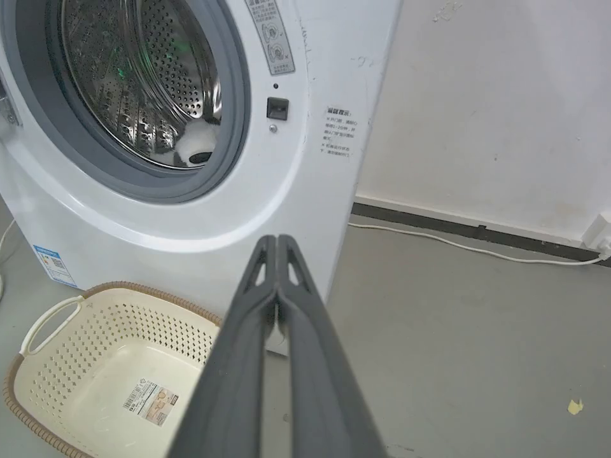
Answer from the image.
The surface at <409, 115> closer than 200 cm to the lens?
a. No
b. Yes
b
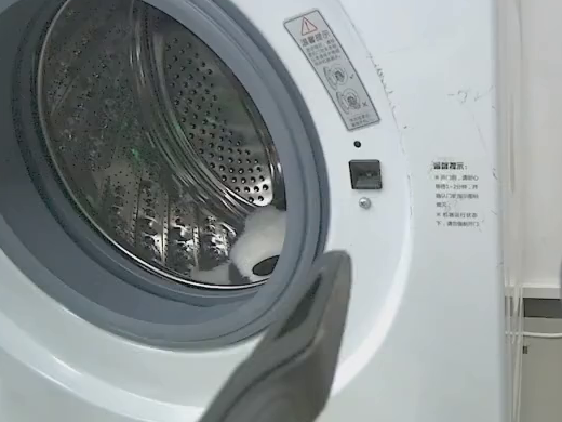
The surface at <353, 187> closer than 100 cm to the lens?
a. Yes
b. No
a
